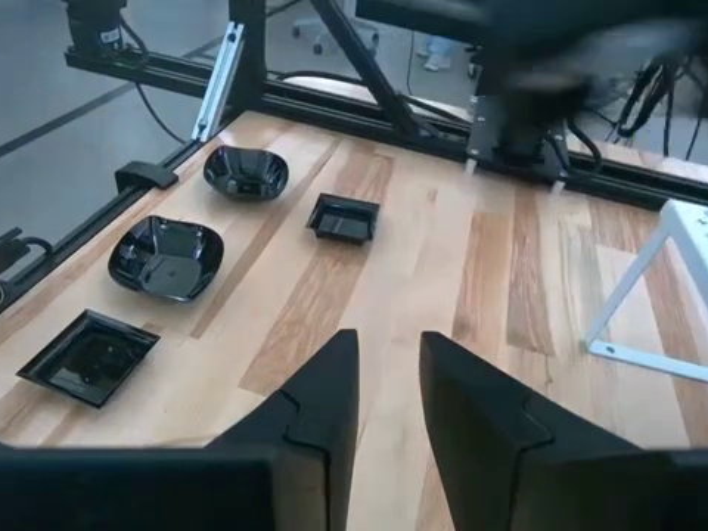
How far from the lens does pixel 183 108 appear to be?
2.220 ft

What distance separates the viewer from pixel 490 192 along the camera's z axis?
56.6cm

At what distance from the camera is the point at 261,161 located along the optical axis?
516 mm

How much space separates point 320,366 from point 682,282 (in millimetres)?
515

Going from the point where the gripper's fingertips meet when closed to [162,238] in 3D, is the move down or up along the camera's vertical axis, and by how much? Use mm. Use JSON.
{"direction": "up", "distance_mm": 42}

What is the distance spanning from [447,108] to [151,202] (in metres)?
0.47

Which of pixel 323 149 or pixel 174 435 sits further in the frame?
pixel 323 149

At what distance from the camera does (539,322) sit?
1.345 feet

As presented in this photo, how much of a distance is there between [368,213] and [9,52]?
3184mm

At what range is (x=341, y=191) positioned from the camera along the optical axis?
1.724 ft

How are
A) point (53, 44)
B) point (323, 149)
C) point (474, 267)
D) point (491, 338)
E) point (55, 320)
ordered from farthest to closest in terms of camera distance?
point (53, 44)
point (323, 149)
point (474, 267)
point (491, 338)
point (55, 320)

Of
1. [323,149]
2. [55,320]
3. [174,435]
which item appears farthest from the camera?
[323,149]

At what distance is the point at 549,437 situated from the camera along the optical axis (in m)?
0.06

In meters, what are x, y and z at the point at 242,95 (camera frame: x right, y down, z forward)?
(-0.151, -0.230, 0.642)

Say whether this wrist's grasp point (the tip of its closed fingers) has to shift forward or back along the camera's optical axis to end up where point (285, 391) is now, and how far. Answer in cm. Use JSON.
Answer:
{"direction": "back", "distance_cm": 3.6}

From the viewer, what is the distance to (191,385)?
31.9cm

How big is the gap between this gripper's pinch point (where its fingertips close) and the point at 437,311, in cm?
30.1

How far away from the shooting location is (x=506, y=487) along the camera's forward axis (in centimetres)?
6.3

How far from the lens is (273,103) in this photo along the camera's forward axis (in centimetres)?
65.2

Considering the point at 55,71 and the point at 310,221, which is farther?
the point at 55,71

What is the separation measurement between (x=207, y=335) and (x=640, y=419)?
322 mm

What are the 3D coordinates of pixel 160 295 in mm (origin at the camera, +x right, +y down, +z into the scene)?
(-148, 23, 360)

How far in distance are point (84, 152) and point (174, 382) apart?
2073mm

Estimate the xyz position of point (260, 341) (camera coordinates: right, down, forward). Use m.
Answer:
(-0.070, 0.057, 0.355)

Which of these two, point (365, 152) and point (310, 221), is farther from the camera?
point (365, 152)

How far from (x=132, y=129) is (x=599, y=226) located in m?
2.25

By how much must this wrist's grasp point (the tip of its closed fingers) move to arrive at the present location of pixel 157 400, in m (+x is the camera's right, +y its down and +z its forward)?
(-0.137, 0.069, 0.197)
